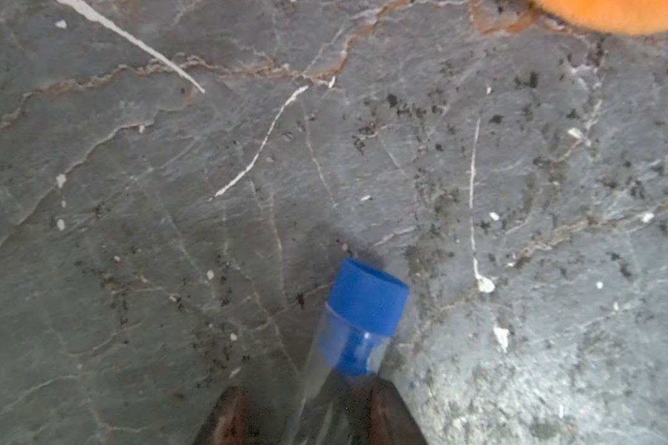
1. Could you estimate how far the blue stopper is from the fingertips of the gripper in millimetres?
31 millimeters
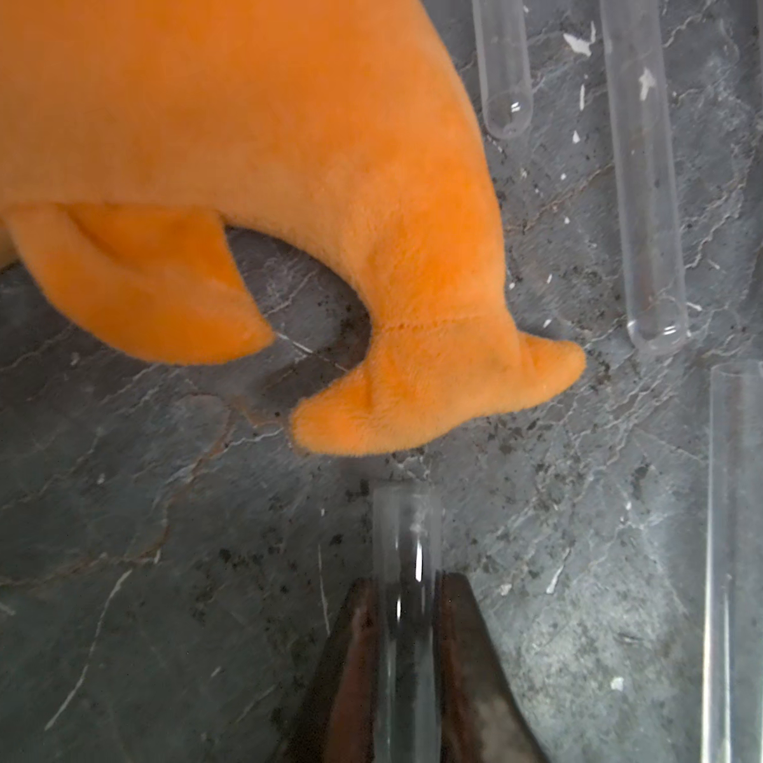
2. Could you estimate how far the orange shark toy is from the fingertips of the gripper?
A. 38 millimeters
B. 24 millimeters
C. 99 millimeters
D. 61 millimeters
C.
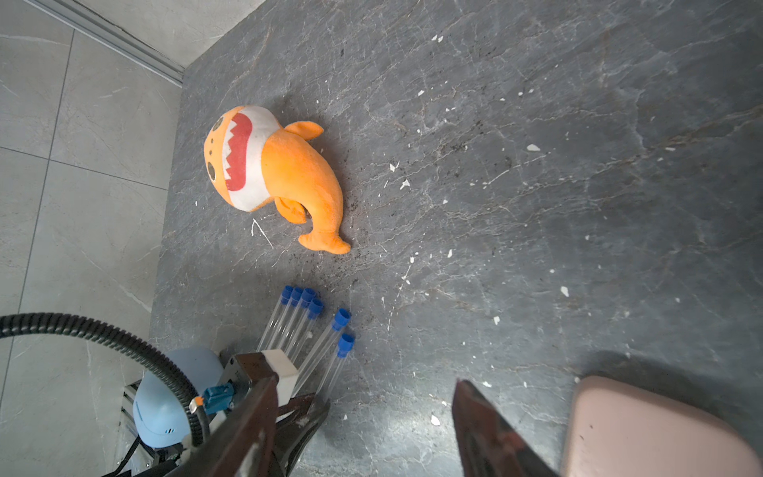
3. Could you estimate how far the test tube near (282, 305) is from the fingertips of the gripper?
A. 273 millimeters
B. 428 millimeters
A.
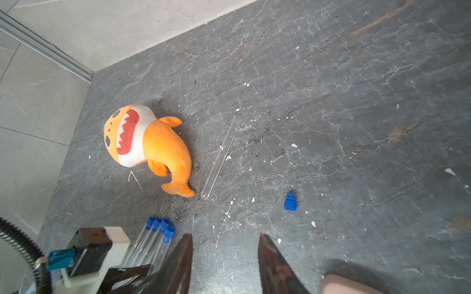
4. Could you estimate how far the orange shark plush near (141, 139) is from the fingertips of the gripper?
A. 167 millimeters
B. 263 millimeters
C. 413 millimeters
B.
